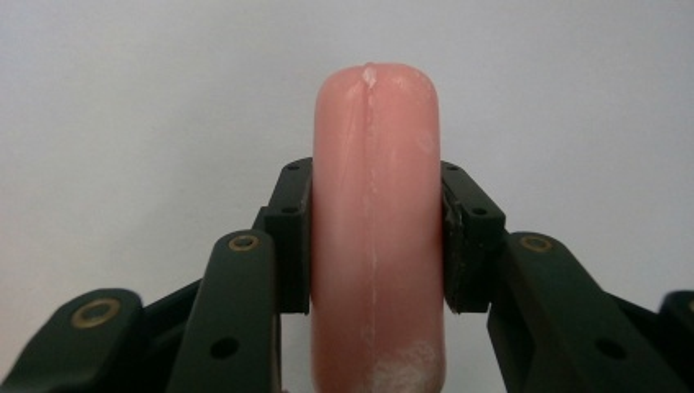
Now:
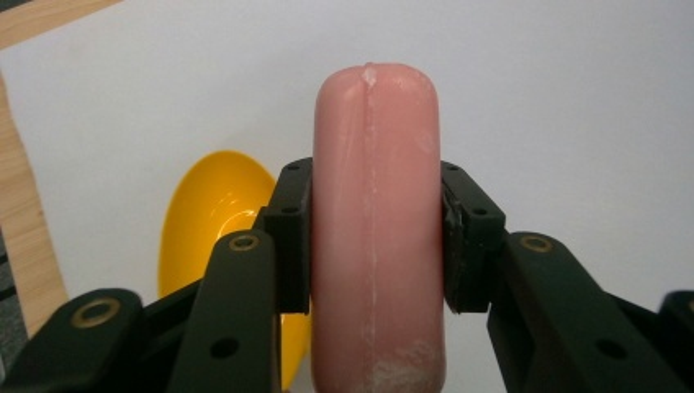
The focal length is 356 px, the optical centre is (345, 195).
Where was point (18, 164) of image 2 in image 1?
out of view
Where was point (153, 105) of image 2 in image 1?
out of view
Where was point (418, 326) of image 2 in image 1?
moved
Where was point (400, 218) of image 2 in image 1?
moved
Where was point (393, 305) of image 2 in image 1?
moved
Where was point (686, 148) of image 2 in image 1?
[500, 63]
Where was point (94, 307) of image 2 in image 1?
on the gripper
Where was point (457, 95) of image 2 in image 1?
[174, 49]
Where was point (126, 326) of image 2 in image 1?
on the gripper
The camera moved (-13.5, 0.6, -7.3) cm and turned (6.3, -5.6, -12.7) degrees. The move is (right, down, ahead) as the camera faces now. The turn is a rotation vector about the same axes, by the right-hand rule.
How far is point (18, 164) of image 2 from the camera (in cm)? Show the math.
In image 1: out of view, so can't triangulate
Depth by eye ≈ 24.1 cm
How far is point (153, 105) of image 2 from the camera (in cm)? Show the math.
In image 1: out of view, so can't triangulate
Depth by eye ≈ 25.7 cm
